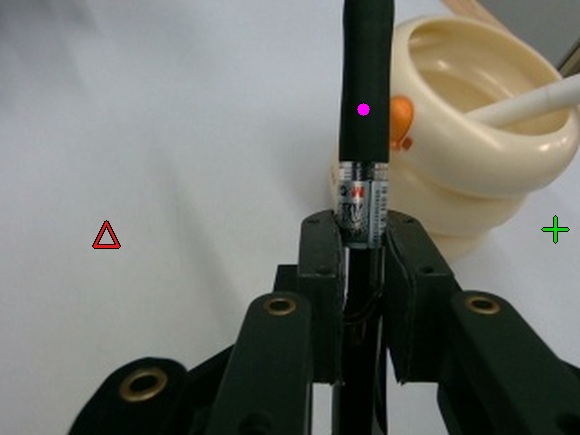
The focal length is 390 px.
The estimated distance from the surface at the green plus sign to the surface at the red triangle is 0.28 m.
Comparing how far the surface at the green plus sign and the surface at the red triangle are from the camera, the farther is the surface at the green plus sign.
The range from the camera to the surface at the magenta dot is 0.09 m.
